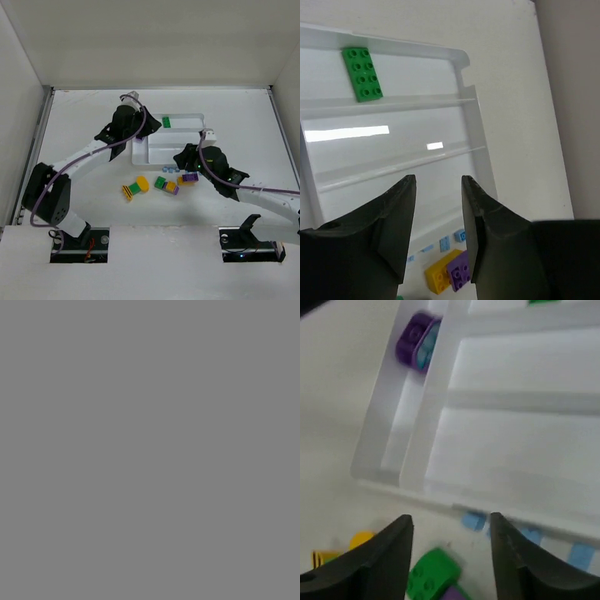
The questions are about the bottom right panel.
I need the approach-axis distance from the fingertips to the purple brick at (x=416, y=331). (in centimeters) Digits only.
23.4
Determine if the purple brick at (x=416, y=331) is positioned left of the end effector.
yes
